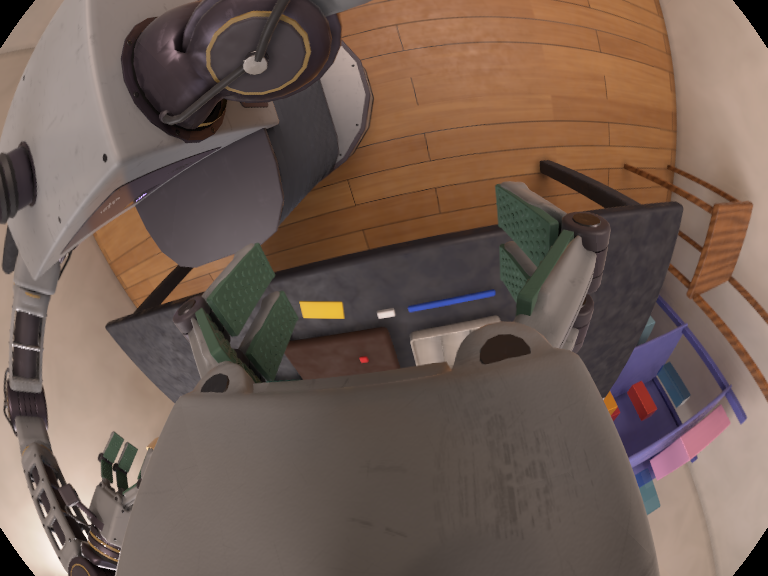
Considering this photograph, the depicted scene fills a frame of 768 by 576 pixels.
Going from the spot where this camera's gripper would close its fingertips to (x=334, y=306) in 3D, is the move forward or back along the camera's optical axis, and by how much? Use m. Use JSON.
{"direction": "forward", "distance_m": 0.414}

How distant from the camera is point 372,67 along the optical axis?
80.3 centimetres

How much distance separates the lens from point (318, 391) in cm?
4.1

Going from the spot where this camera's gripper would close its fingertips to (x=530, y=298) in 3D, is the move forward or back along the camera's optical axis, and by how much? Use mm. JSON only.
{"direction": "back", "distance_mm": 81}

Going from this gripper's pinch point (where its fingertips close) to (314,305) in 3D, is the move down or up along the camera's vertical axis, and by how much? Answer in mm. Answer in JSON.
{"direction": "down", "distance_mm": 50}

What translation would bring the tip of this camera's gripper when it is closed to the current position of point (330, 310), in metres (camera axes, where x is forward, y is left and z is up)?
(0.420, 0.109, -0.060)

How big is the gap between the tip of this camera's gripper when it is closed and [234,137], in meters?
0.286

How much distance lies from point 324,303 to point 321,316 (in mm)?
37

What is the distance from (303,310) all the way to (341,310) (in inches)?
3.20

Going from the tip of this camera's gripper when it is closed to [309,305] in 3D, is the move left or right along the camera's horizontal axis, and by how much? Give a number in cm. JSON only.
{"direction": "left", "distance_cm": 15.2}

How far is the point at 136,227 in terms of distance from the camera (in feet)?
3.803

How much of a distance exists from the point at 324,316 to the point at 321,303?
0.035 meters

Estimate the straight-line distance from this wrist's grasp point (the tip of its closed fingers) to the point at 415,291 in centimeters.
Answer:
39.9

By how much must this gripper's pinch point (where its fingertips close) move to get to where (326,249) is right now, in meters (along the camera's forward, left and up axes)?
(1.147, 0.274, 0.170)

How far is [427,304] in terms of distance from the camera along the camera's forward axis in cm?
53.0

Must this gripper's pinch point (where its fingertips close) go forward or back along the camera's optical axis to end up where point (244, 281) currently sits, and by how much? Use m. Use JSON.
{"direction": "back", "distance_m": 0.021}

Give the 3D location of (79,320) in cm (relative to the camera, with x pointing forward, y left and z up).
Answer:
(98.8, 204.4, -21.8)

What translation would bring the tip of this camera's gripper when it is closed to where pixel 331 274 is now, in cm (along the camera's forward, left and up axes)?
(37.3, 9.7, 1.1)

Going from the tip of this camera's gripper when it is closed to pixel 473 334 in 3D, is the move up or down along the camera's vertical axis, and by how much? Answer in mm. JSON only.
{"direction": "down", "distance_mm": 22}

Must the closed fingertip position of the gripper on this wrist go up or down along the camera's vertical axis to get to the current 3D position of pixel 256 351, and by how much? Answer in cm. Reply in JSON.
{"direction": "down", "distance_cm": 4.1}
